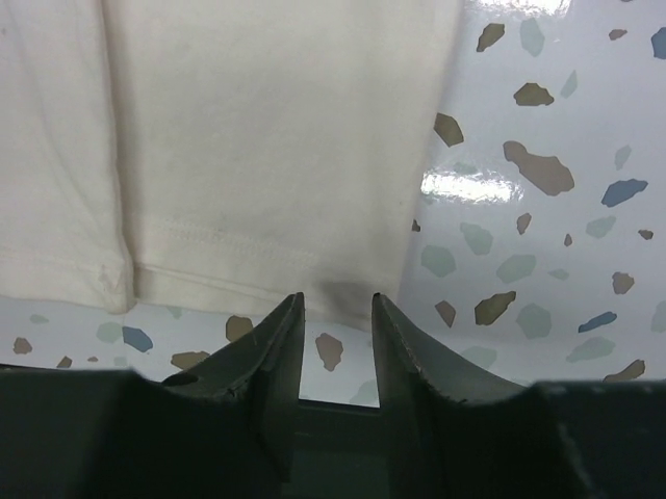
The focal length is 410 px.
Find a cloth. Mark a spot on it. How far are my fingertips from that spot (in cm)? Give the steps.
Where the fingertips would meet: pixel (337, 305), depth ≈ 14.9 cm
Cloth: pixel (274, 120), depth ≈ 14.5 cm
Ahead = object depth − fingertip depth = 14.5 − 14.9 = -0.4 cm
Right of the fingertips ≈ -2.2 cm
Down from the fingertips ≈ -6.6 cm
Distance = √(ahead² + right² + down²) = √((-0.4)² + (-2.2)² + (-6.6)²) = 7.0 cm
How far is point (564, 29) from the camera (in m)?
0.131
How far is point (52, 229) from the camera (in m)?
0.165
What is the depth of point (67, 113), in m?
0.147
